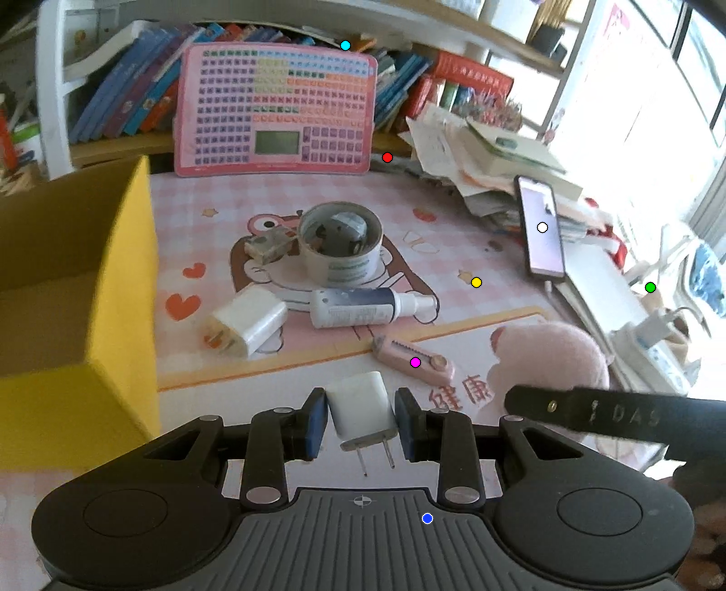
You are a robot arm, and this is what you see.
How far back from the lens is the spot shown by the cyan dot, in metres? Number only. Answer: 0.463
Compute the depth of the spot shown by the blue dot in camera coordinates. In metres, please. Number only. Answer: 0.053
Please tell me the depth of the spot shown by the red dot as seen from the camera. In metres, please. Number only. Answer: 0.574
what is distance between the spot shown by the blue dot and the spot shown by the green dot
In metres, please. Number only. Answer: 1.216
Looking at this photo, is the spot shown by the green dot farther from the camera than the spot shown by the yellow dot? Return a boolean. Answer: true
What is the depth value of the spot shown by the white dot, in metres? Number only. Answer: 0.435
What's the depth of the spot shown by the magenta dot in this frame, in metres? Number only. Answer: 0.278
